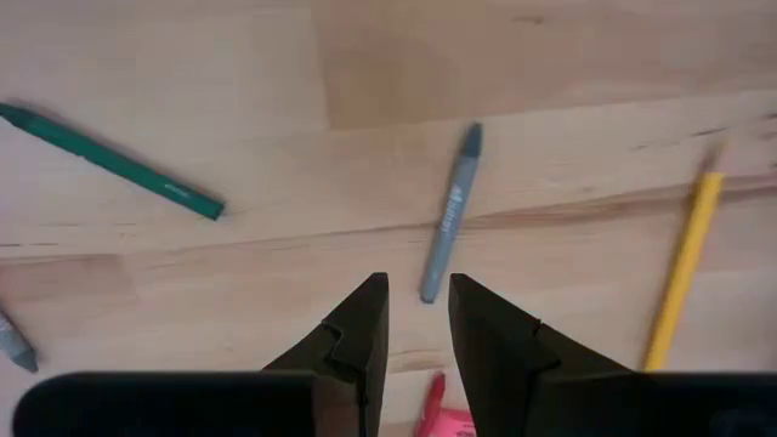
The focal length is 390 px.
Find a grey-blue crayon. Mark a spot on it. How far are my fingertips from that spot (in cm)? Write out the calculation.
Where the fingertips would meet: at (423, 288), depth ~ 10.9 cm
Grey-blue crayon: at (465, 169), depth ~ 17.0 cm
Ahead = object depth - fingertip depth = 17.0 - 10.9 = 6.1 cm
Right of the fingertips ~ 2.4 cm
Down from the fingertips ~ -4.1 cm
Straight-line distance = sqrt(ahead**2 + right**2 + down**2) = sqrt(6.1**2 + 2.4**2 + (-4.1)**2) = 7.7 cm
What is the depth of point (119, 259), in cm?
18.5
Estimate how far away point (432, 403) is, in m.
0.229
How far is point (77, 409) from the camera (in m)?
0.035
